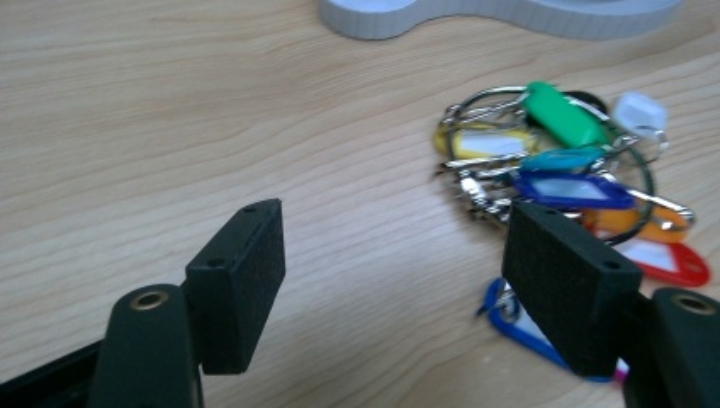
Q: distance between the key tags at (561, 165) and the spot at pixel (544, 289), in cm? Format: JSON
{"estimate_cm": 7}
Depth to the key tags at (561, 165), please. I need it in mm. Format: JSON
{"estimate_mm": 134}
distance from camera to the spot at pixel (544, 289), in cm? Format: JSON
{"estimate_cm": 8}
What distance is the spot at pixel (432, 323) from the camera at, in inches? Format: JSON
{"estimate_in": 5}
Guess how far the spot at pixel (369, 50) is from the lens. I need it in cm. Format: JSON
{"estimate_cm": 20}
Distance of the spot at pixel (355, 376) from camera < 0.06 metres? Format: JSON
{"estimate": false}
